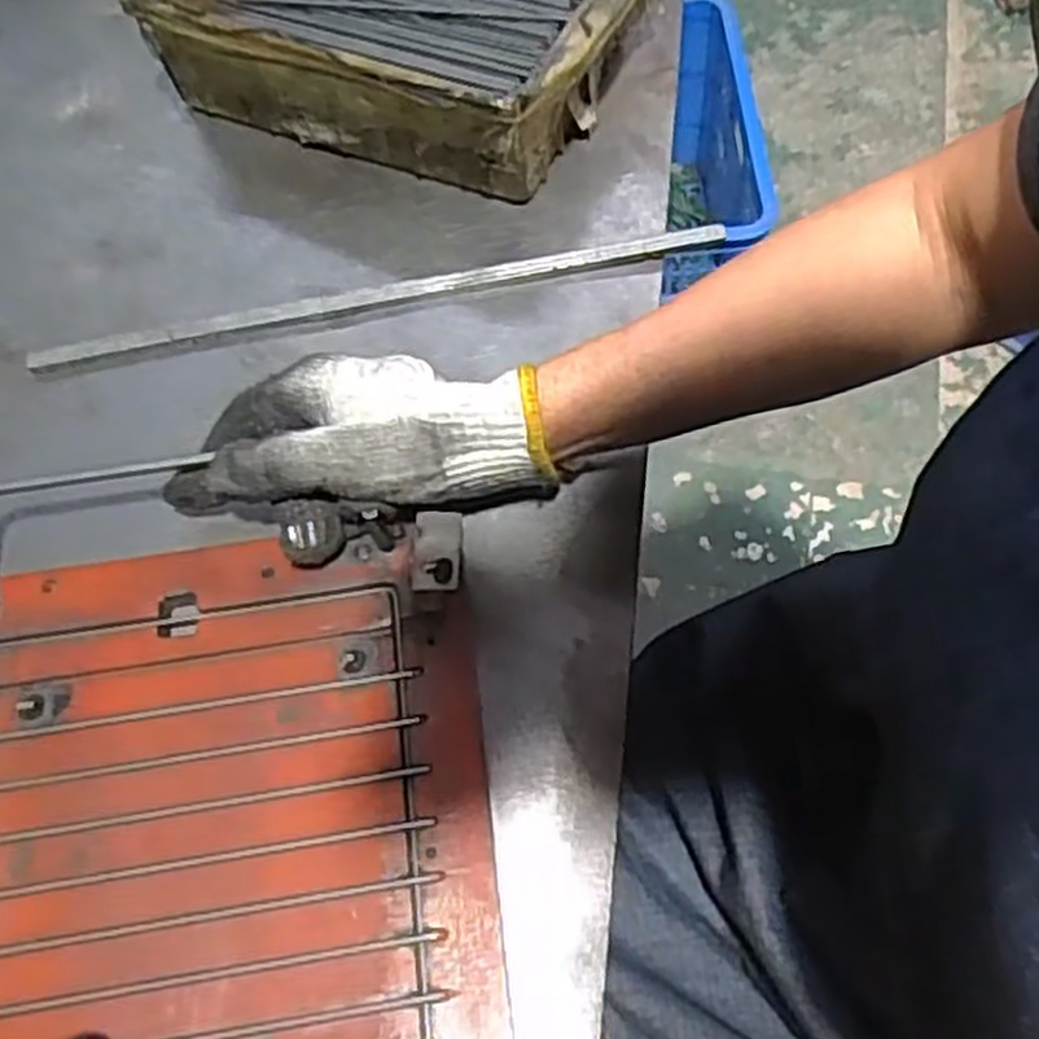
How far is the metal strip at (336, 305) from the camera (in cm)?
49.7
